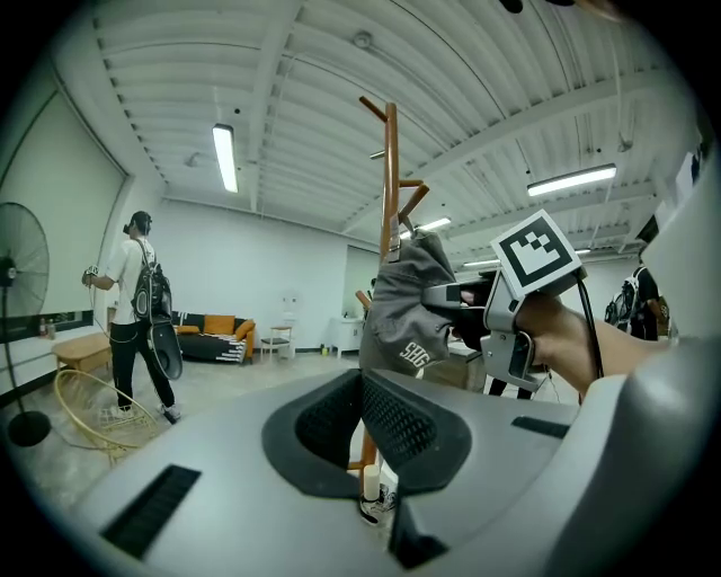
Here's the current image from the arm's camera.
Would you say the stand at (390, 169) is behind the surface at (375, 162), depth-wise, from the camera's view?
no
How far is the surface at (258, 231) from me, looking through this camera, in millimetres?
3989
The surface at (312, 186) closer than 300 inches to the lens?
yes
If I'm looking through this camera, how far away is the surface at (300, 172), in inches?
108.5
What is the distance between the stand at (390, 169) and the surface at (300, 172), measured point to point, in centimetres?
320.4
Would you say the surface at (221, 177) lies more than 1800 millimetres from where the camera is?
yes
